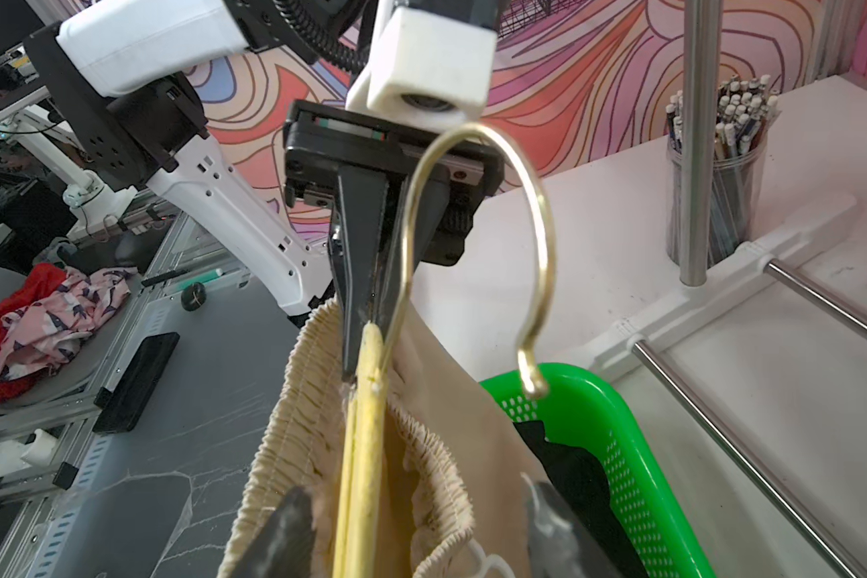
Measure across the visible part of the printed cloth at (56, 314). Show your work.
True size ≈ 13.7 cm
Endpoints: (43, 297), (80, 347)
Apparent size = sqrt((80 - 43)^2 + (347 - 297)^2) = 62 px
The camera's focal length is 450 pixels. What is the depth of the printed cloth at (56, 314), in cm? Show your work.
Distance = focal length * true size / apparent size = 450 * 13.7 / 62 = 99.4 cm
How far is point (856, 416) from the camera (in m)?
0.380
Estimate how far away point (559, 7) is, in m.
0.637
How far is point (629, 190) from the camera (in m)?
0.655
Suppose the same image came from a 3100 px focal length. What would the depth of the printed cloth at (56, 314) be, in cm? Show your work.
Distance = focal length * true size / apparent size = 3100 * 13.7 / 62 = 685.0 cm
